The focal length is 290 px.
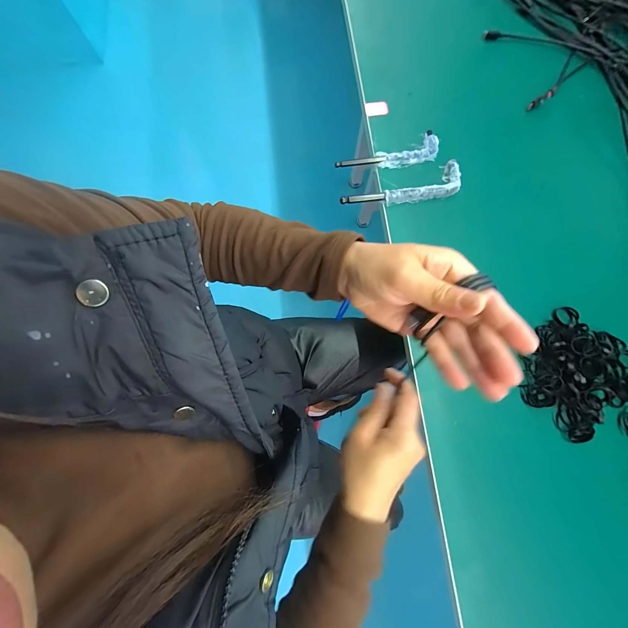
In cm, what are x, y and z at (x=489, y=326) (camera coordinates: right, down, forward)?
(12.3, 0.9, 20.4)

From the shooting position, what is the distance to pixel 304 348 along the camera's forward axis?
517 millimetres

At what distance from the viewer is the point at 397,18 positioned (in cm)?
52.7

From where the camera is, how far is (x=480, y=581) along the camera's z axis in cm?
90.4

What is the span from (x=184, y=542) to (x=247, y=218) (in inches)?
10.41

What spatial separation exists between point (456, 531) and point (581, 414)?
0.937 meters

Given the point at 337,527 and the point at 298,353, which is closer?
the point at 337,527

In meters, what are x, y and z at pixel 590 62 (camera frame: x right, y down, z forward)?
(0.451, -0.410, 0.476)

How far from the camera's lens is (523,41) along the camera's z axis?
48.6cm

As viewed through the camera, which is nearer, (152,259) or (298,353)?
(152,259)

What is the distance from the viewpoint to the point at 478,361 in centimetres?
20.8

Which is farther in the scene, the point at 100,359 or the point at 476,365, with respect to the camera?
the point at 476,365

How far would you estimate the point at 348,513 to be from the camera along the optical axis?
254 millimetres

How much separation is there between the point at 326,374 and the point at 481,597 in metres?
0.965

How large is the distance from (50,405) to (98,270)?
57 millimetres

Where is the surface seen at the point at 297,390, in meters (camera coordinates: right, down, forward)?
(-0.026, 0.117, 0.445)

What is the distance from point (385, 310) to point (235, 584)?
8.01 inches

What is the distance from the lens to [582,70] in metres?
0.474

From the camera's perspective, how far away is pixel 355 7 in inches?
20.49

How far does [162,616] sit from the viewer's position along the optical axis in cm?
15.0

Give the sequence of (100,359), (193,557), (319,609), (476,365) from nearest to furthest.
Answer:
1. (100,359)
2. (193,557)
3. (476,365)
4. (319,609)

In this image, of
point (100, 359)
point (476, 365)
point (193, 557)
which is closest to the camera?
point (100, 359)

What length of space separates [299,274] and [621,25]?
27.44 inches
